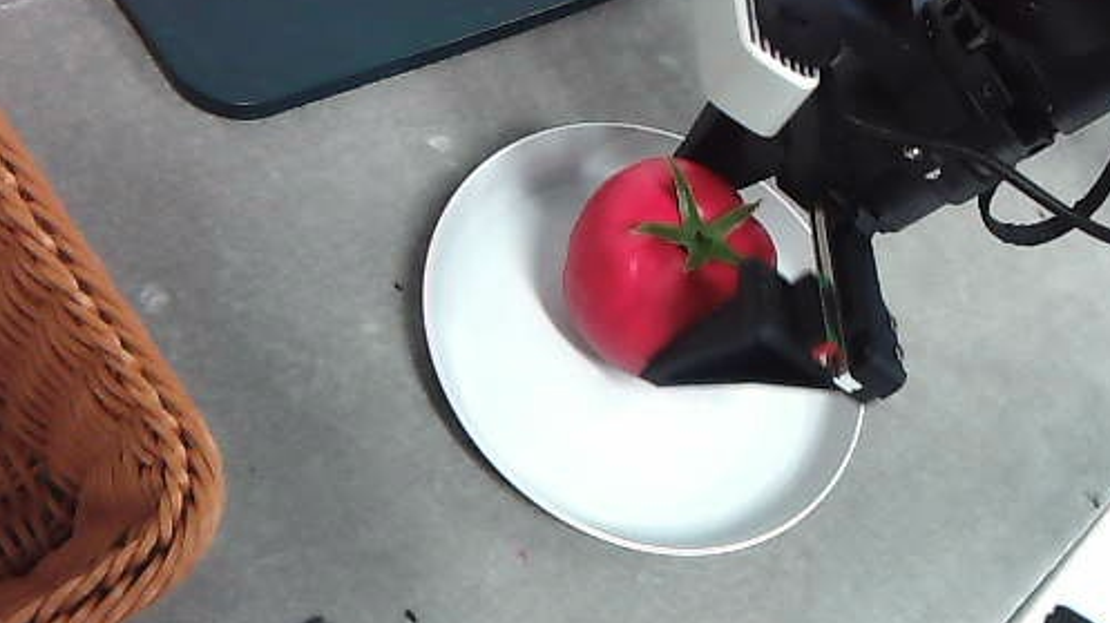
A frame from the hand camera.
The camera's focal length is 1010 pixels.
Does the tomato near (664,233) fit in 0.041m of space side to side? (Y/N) N.
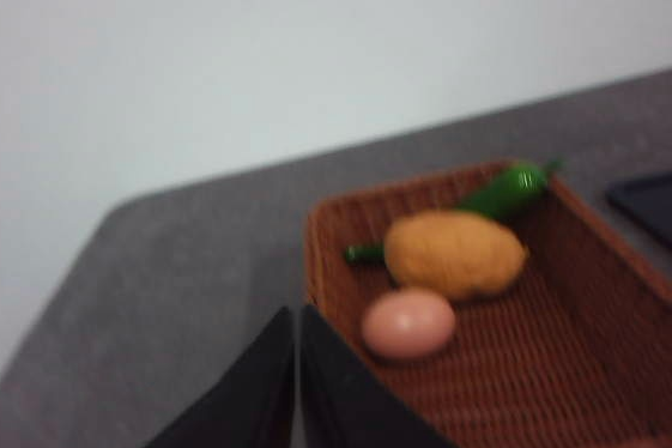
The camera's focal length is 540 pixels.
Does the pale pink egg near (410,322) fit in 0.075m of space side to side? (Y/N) Y.
